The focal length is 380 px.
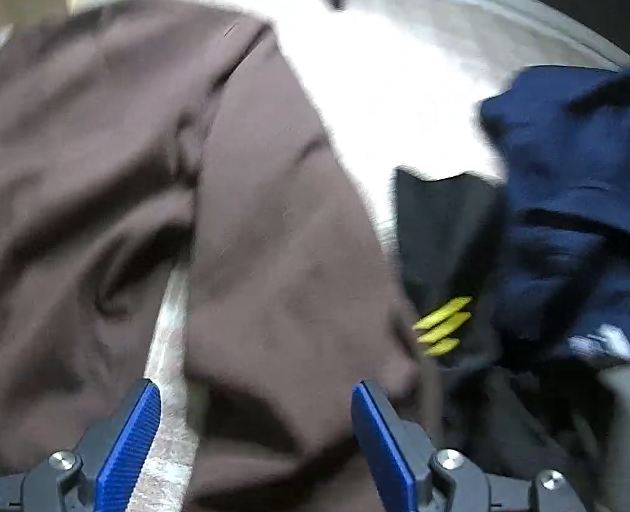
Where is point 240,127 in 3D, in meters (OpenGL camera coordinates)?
(-0.047, 0.086, -0.238)

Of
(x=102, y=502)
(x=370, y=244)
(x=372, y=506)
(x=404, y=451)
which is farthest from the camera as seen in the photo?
(x=370, y=244)

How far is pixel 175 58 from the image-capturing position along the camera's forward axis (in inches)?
10.79

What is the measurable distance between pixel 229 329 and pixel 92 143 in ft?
0.581

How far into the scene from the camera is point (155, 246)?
216 millimetres

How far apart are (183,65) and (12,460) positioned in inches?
12.29

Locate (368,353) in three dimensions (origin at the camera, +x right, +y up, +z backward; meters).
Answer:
(0.028, -0.049, -0.186)

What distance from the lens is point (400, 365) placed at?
7.31 inches

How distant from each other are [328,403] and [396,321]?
56 mm

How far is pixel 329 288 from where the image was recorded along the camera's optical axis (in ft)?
0.650

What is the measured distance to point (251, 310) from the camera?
186mm

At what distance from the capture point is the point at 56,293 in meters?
0.186

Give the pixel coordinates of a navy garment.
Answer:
(624, 185)

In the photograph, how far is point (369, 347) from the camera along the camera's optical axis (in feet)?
0.614

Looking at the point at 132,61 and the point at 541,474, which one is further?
the point at 132,61

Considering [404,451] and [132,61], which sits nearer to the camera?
[404,451]

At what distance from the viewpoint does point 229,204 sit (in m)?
0.209

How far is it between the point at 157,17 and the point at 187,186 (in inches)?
8.21
